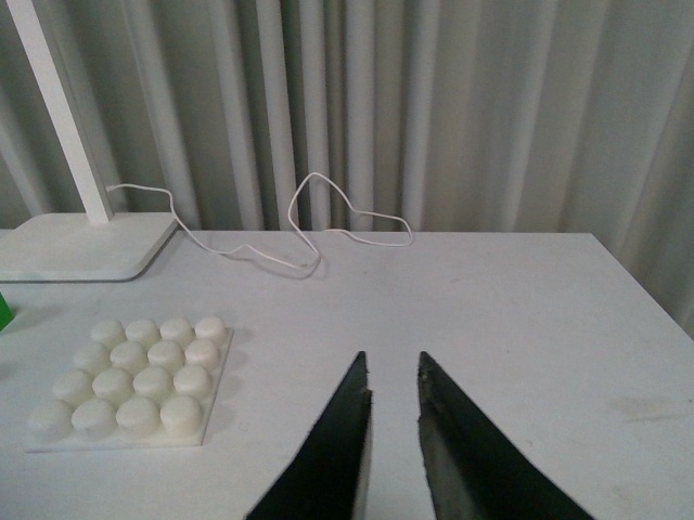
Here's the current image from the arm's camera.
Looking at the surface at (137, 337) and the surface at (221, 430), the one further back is the surface at (137, 337).
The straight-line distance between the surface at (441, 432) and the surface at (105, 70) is 66 centimetres.
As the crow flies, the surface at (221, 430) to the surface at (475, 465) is 30 centimetres.
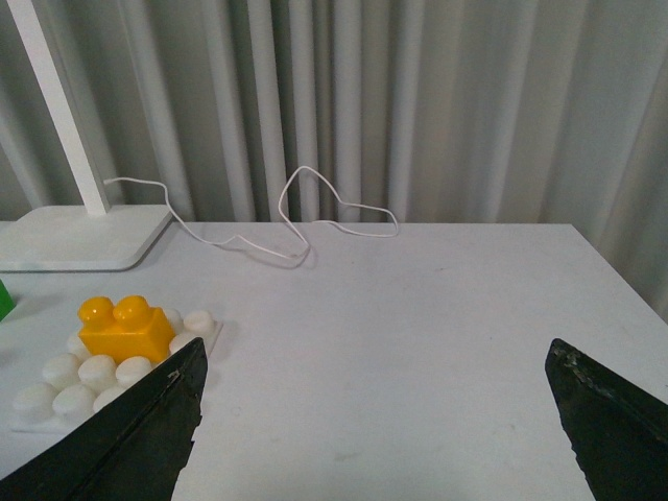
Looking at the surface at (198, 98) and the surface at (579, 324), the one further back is the surface at (198, 98).
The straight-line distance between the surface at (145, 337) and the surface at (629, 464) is 32 centimetres.
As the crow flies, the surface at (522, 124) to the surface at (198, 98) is 45 centimetres.
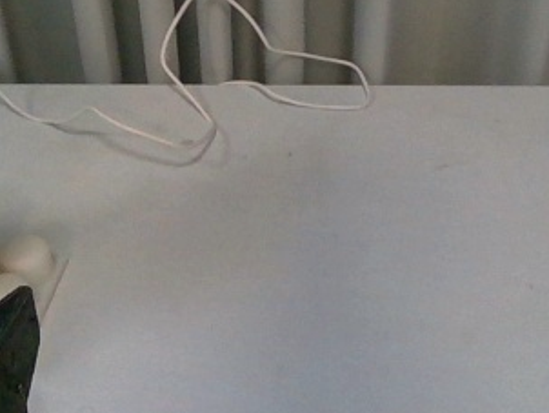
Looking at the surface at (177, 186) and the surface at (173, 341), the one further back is the surface at (177, 186).
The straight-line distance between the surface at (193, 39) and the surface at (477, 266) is 32 centimetres.
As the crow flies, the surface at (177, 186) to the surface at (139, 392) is 17 centimetres.
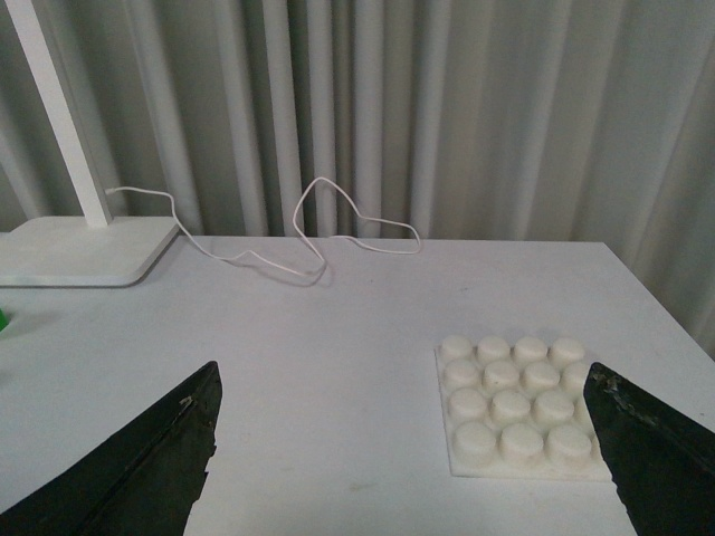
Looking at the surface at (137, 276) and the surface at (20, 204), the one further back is the surface at (20, 204).
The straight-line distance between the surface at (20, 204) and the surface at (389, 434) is 67 centimetres.
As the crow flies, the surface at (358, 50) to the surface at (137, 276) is 36 centimetres.
